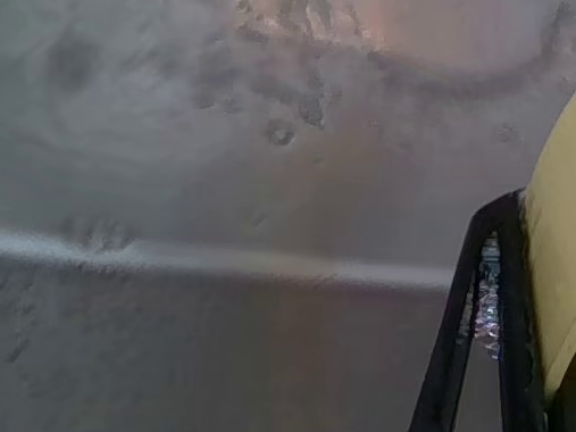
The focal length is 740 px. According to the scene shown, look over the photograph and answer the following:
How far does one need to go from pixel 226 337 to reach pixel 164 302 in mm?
34

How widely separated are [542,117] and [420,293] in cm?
11.6

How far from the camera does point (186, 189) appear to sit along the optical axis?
371mm

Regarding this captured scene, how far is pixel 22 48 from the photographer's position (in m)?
0.334

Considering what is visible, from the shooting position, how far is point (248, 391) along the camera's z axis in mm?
327

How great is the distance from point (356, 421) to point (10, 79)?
0.204m

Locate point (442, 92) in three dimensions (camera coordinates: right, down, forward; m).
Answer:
(0.079, -0.062, 0.368)

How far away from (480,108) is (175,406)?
0.205m

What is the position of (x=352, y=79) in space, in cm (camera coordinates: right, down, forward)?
(3.3, -6.6, 35.9)

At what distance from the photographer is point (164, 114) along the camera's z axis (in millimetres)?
355

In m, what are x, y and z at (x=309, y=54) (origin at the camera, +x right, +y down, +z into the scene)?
(0.012, -0.075, 0.351)

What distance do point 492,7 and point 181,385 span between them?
0.227m

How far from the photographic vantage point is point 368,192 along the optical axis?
38.5cm

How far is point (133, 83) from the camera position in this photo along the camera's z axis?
13.65 inches

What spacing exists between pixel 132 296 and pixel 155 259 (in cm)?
2.4

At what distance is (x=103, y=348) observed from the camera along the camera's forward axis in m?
0.335

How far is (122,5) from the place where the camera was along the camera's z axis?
13.05 inches

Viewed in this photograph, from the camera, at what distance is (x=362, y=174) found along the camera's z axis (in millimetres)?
381
